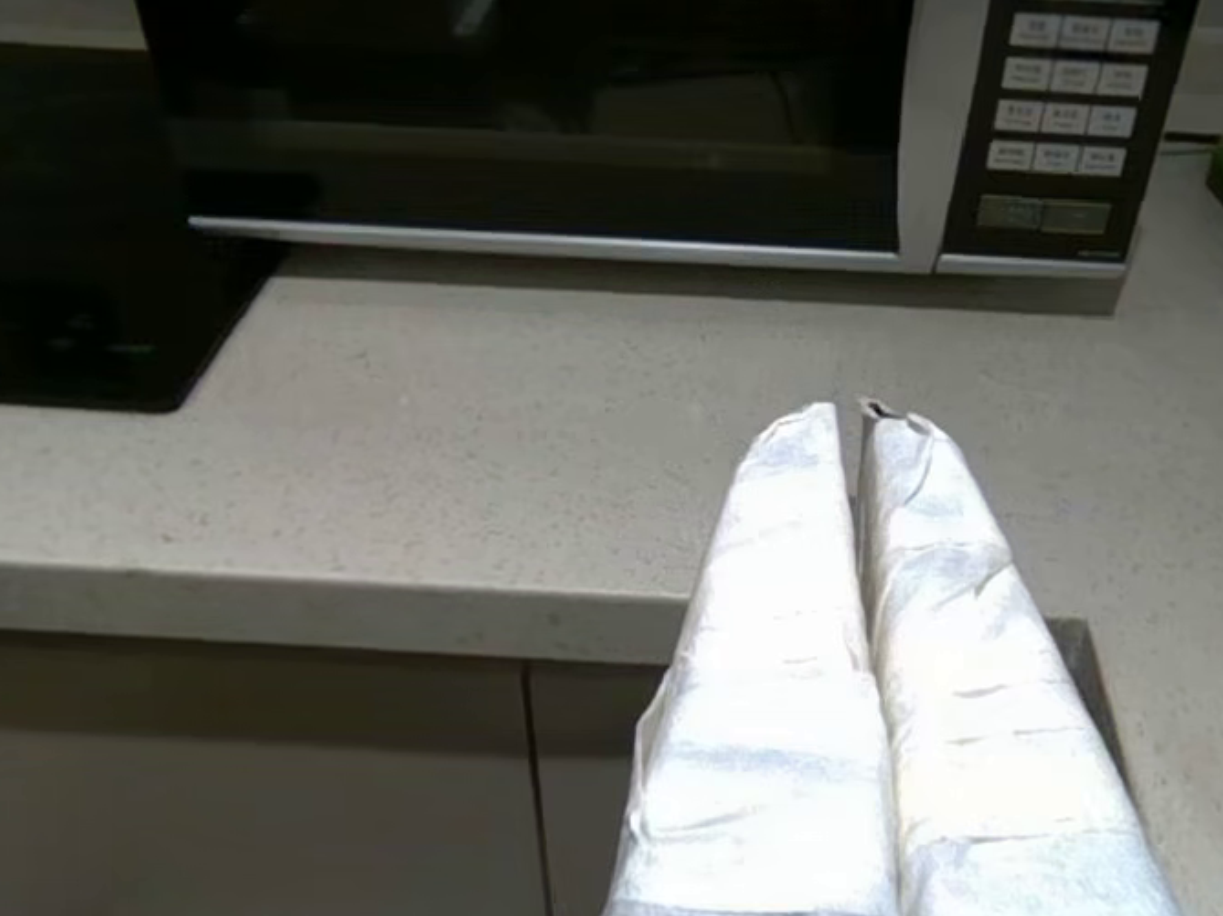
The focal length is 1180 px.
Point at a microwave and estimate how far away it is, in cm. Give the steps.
Position in the image: (657, 53)
Edges: (154, 63), (1180, 63)
Size in pixels = 1180 - 154 = 1026 px
Actual size ~ 47.6 cm
Distance from the camera = focal length * actual size / size in pixels = 1180 * 47.6 / 1026 = 54.7 cm
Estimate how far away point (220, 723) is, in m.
0.546
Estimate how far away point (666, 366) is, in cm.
58.2
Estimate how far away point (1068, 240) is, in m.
0.599
